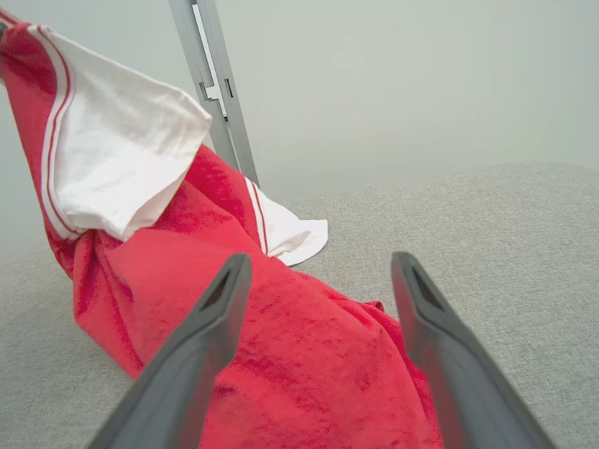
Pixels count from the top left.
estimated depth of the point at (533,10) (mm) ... 642
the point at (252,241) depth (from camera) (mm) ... 274
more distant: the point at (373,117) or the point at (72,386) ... point at (373,117)
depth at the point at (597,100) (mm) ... 716
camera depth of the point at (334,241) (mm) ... 359
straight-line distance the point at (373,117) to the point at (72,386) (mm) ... 672
